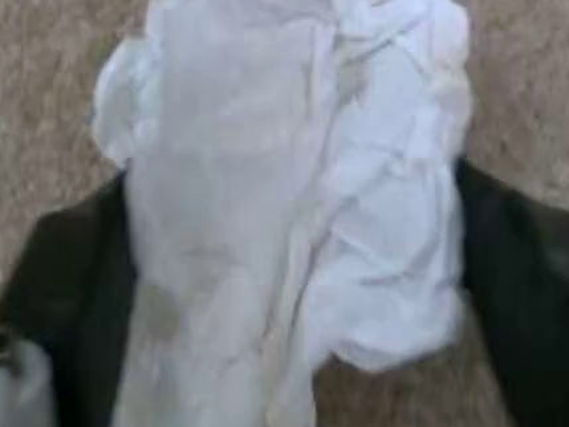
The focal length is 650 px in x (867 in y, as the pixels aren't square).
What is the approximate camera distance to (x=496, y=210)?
105mm

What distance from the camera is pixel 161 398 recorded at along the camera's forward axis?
0.354ft

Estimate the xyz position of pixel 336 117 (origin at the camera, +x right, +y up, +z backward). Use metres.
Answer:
(0.009, 0.013, -0.118)

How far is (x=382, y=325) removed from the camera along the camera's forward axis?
0.368ft

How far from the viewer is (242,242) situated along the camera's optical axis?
11.2cm

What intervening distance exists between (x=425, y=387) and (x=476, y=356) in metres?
0.011

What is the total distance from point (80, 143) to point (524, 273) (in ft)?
0.328

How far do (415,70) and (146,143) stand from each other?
0.161 ft

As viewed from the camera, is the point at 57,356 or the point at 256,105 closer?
the point at 57,356

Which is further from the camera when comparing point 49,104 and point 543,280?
point 49,104

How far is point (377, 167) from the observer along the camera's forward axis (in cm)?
11.5

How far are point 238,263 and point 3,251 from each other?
0.065 meters

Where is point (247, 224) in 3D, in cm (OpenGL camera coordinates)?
(-0.7, -0.1, -11.3)

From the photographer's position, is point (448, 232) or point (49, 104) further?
point (49, 104)

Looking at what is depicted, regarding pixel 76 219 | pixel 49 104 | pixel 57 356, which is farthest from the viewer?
pixel 49 104

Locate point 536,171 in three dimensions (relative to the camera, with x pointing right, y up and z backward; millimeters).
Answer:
(50, 6, -133)

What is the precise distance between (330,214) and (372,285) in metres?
0.012

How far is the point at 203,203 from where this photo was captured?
0.372 feet

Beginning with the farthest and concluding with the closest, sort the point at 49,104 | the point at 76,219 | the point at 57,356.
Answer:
the point at 49,104 → the point at 76,219 → the point at 57,356

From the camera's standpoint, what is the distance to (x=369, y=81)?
11.9 cm

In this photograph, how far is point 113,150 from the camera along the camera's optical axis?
13.1cm

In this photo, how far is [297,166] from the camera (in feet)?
0.376

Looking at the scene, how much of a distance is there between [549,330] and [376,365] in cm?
3.1
